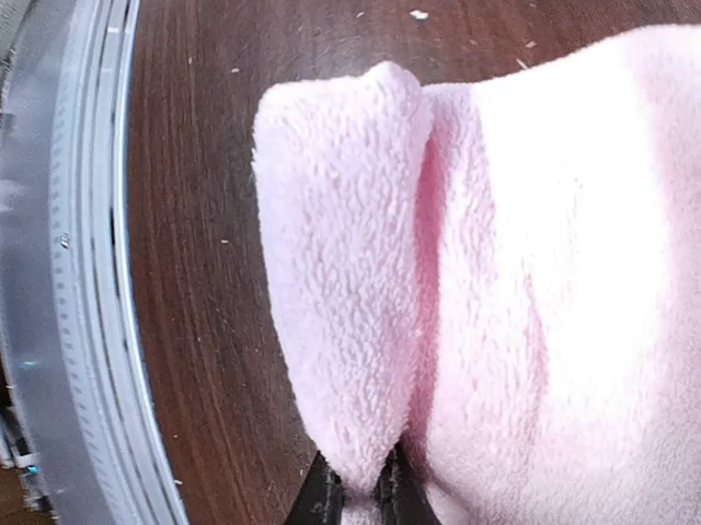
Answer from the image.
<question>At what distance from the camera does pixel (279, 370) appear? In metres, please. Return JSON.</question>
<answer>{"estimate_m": 0.118}</answer>
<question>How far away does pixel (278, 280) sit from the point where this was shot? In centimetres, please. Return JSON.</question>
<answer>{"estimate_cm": 7.4}</answer>
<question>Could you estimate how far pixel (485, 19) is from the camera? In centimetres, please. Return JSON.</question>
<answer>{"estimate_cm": 8.1}</answer>
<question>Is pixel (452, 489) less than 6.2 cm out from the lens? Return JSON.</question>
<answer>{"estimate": false}</answer>
